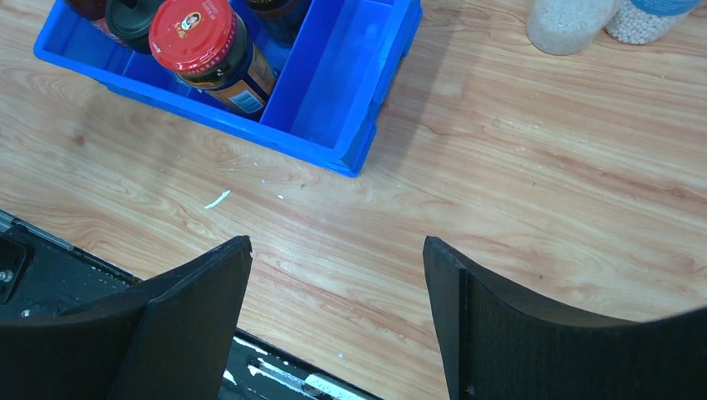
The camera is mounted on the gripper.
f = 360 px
> Does the gap between the lens and pixel <685, 42> exceed 20 in?
a: No
b: Yes
a
> Camera-to-pixel <473, 22> range?
a: 14.0 in
b: 7.3 in
a
> What distance separates pixel <518, 172> from the camera?
a: 6.8 in
b: 12.8 in
b
> the camera and pixel <483, 129> less than 7 in apart?
a: Yes
b: No
b
